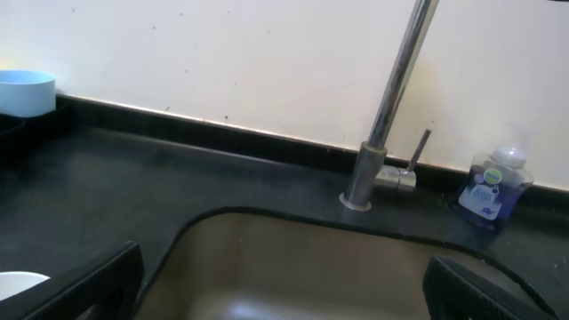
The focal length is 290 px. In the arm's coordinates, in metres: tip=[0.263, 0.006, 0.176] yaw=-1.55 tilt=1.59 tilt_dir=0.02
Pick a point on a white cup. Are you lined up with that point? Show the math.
White cup: pixel (19, 280)
Going straight down, the gripper lands: below the picture
Offset right in the picture ≈ -0.197 m
Offset up in the picture ≈ 0.088 m
Picture right, in the arm's axes = (cos(yaw), sin(yaw)) = (cos(-1.55), sin(-1.55)) = (0.021, -1.000)
Picture up, in the arm's axes = (-sin(yaw), cos(yaw)) = (1.000, 0.021)
Move = offset right × picture right + offset up × picture up = -0.197 × (0.021, -1.000) + 0.088 × (1.000, 0.021) = (0.084, 0.199) m
New position = tip + move = (0.263, 0.006) + (0.084, 0.199) = (0.347, 0.205) m
Distance to move = √(0.084² + 0.199²) = 0.216 m
Lined up (within 0.02 m)? 0.216 ≥ 0.02, so no
